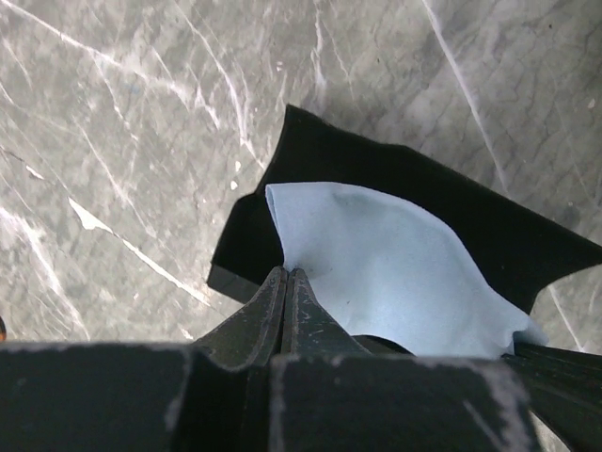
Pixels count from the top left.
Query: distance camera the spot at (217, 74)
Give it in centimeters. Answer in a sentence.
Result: The image puts the spot at (217, 74) at a depth of 20.6 cm.
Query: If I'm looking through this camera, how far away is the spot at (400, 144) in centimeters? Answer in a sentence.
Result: Seen from the camera, the spot at (400, 144) lies at a depth of 20.4 cm.
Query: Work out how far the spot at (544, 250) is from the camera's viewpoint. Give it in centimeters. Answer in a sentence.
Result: Looking through the camera, the spot at (544, 250) is about 20.5 cm away.
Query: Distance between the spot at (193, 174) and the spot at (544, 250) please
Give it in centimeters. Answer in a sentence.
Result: In the real scene, the spot at (193, 174) and the spot at (544, 250) are separated by 18.8 cm, point to point.
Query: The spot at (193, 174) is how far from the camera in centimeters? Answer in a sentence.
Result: The spot at (193, 174) appears at a camera distance of 22.2 cm.
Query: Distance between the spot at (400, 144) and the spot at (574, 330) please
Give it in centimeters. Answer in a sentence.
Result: From the spot at (400, 144) to the spot at (574, 330) it is 14.1 cm.
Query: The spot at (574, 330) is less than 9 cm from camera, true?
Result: No
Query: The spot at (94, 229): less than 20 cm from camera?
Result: No
